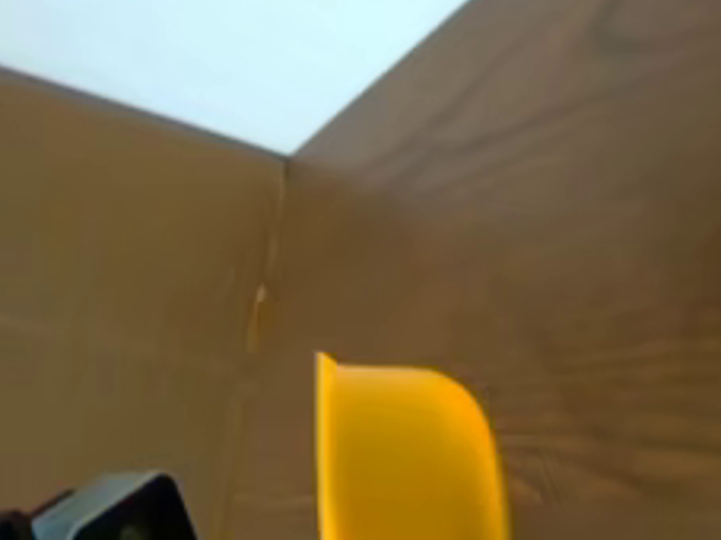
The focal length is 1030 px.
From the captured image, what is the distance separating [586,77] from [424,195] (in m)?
0.184

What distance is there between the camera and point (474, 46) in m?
0.697

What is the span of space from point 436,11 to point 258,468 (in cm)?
40.6

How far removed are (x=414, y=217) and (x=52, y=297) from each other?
376 millimetres

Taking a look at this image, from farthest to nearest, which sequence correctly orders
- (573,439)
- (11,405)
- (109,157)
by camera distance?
1. (109,157)
2. (11,405)
3. (573,439)

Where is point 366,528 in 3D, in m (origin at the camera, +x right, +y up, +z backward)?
(0.001, -0.040, -0.159)

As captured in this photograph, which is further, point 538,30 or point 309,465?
point 309,465

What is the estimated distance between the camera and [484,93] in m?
0.665

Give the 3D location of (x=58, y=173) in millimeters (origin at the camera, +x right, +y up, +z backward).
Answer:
(-268, 85, -954)

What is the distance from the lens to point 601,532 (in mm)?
443

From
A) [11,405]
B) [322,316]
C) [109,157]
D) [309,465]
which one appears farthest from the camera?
[109,157]

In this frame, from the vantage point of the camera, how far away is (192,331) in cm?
96.8

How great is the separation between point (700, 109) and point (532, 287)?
0.137m

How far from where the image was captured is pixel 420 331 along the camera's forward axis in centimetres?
66.3

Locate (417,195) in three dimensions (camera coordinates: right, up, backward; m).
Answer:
(0.041, 0.051, -0.723)

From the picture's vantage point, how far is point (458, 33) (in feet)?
2.380

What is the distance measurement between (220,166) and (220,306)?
136 mm

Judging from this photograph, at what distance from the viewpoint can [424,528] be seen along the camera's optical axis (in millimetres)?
162

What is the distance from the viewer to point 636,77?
0.513 metres

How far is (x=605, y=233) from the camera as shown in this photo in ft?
1.656

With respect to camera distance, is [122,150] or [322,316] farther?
[122,150]

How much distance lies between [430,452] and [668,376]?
0.288 m

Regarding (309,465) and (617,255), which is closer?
(617,255)
